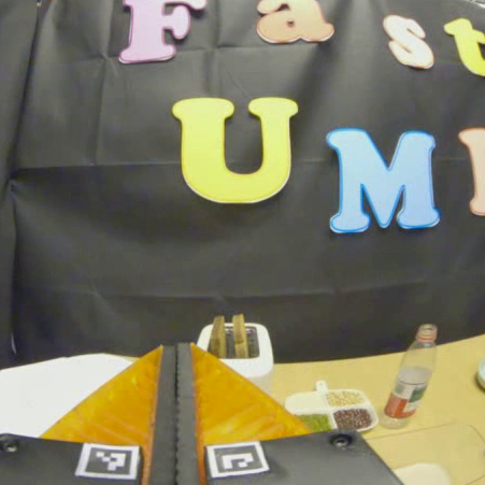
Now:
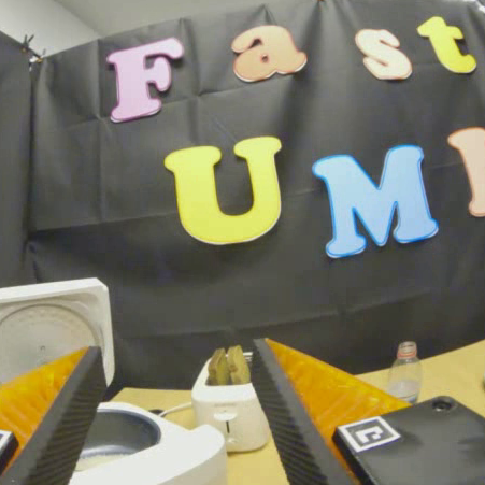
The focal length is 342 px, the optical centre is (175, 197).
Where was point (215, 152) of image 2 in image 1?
[228, 106]
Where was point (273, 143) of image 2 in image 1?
[290, 106]
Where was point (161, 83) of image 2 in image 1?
[179, 31]
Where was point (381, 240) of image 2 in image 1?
[384, 222]
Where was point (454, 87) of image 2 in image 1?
[472, 87]
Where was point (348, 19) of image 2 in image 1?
[378, 3]
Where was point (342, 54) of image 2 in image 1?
[368, 33]
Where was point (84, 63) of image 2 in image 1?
[97, 4]
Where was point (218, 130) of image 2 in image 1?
[233, 85]
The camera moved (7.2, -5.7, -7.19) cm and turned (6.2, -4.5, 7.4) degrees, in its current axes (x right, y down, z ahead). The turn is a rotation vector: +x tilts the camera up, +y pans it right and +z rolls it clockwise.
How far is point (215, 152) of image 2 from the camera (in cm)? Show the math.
In image 1: (228, 106)
Lens distortion: too large to triangulate
Estimated depth ≈ 103.1 cm
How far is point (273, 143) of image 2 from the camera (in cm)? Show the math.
In image 1: (290, 106)
Lens distortion: too large to triangulate
Estimated depth ≈ 99.0 cm
